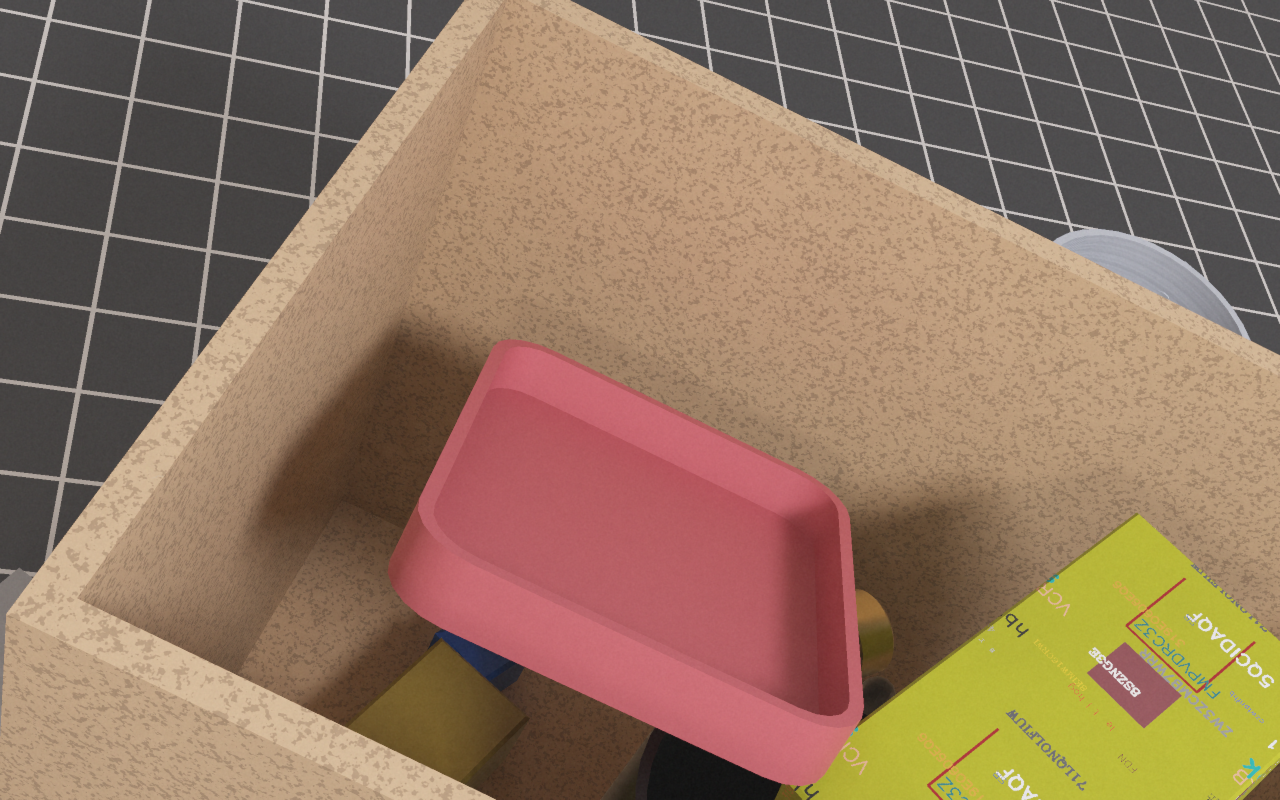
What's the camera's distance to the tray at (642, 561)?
35.6 cm

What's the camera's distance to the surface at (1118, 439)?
40.7 cm

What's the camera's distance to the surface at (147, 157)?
59.8 cm

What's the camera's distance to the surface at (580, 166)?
40.1 cm

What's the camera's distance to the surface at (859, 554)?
46.9 cm

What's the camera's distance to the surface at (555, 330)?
44.4 cm

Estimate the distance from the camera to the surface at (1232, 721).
34.4 cm

